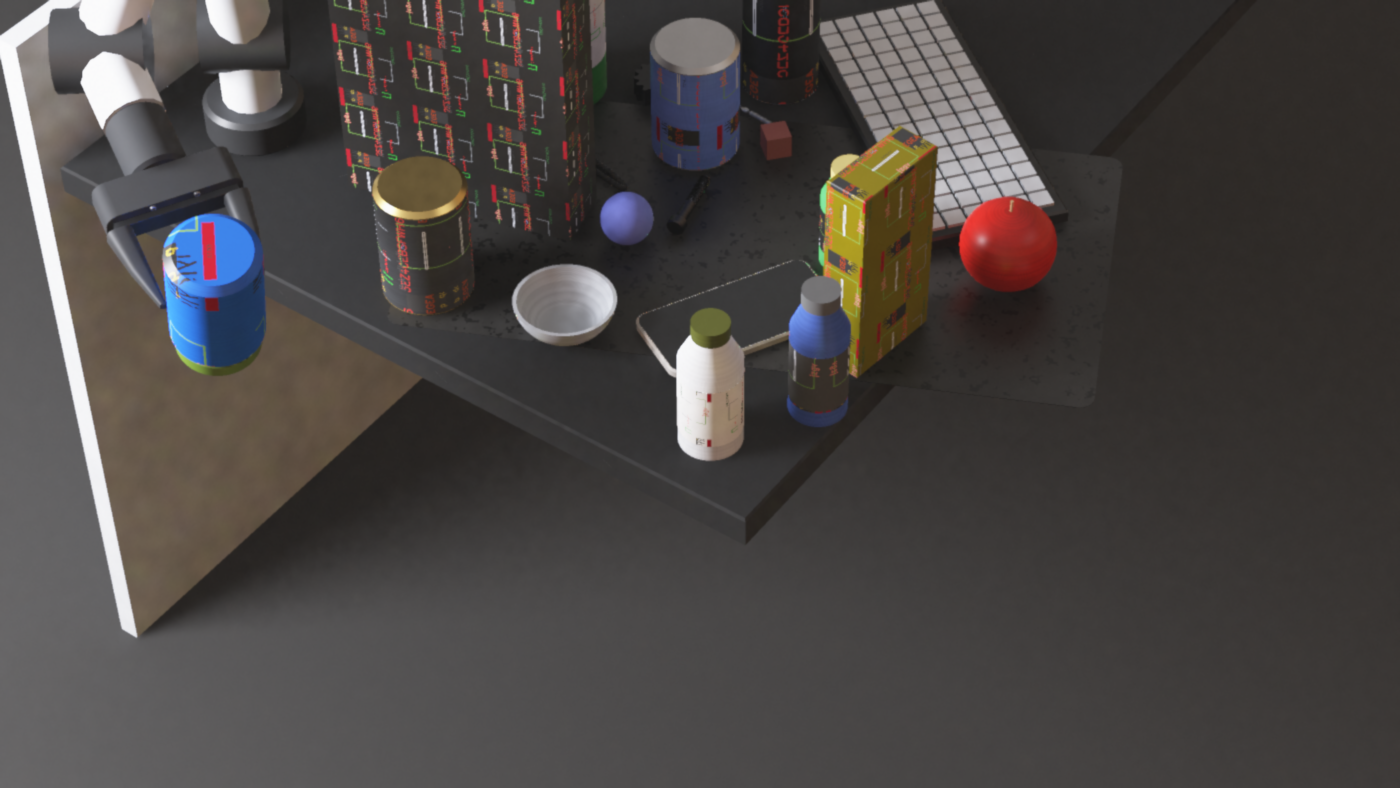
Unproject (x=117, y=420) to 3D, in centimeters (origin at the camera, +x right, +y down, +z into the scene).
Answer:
(-53.7, 2.4, 279.9)

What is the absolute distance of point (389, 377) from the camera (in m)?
3.178

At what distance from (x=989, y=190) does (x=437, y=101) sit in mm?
458

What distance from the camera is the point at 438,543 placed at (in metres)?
3.067

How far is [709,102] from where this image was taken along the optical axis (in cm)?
248.8

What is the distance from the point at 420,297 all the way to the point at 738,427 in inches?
11.38

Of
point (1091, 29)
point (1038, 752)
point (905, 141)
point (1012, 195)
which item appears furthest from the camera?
point (1038, 752)

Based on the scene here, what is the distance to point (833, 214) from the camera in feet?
7.460

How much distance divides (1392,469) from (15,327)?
4.831 ft

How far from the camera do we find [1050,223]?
7.911 ft

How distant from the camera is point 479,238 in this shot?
2.485 metres

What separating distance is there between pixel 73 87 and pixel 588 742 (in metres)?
0.896

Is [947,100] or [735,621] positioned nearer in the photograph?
[947,100]

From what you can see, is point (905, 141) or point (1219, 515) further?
point (1219, 515)

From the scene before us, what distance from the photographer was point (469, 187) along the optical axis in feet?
8.138

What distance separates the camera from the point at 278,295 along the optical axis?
2466 millimetres

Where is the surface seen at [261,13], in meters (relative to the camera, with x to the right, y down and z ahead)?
(-0.356, -0.309, 2.466)
